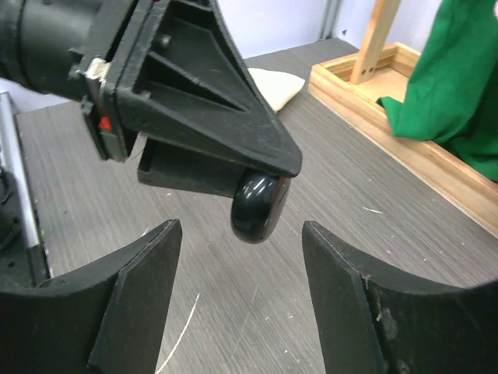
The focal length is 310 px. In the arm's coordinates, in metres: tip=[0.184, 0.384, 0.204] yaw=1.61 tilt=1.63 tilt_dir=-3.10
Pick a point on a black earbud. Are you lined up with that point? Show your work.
Black earbud: at (260, 198)
Spot straight below the gripper: (240, 227)
Gap right in the picture ≈ 0.008 m
Gap up in the picture ≈ 0.001 m
Picture right, in the arm's axes = (cos(yaw), sin(yaw)) = (cos(1.61), sin(1.61)) = (-0.039, 0.999)
Picture up, in the arm's axes = (-sin(yaw), cos(yaw)) = (-0.999, -0.039)
Move = gap right * picture right + gap up * picture up = 0.008 * (-0.039, 0.999) + 0.001 * (-0.999, -0.039) = (-0.001, 0.008) m
Target = tip + move = (0.184, 0.384) + (-0.001, 0.008) = (0.183, 0.392) m
Distance to move = sqrt((-0.001)^2 + 0.008^2) = 0.008 m
Lined up (within 0.02 m)? 0.008 < 0.02, so yes
